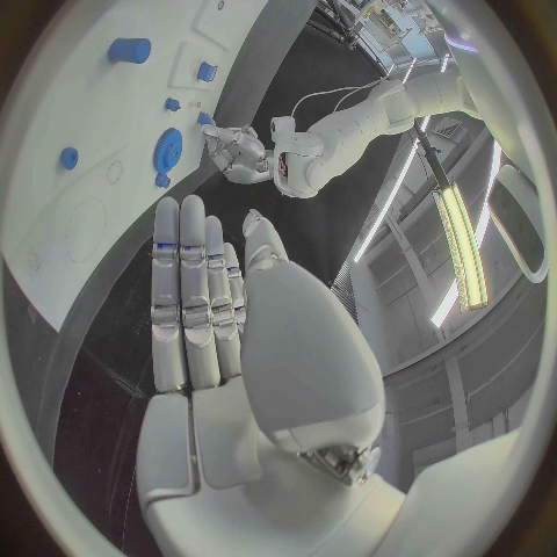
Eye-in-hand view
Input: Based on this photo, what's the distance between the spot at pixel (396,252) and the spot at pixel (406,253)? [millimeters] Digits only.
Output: 497
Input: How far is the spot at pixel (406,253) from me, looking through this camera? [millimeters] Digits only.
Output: 1847
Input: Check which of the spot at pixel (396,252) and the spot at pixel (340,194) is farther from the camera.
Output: spot at pixel (396,252)
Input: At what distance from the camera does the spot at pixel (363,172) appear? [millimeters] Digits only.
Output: 1036
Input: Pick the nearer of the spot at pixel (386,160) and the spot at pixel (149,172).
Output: spot at pixel (149,172)
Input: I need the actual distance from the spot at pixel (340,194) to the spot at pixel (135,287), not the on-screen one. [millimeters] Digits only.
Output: 1385
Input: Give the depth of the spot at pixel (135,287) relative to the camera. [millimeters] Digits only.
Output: 532
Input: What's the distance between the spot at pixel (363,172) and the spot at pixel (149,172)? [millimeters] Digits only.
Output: 1386
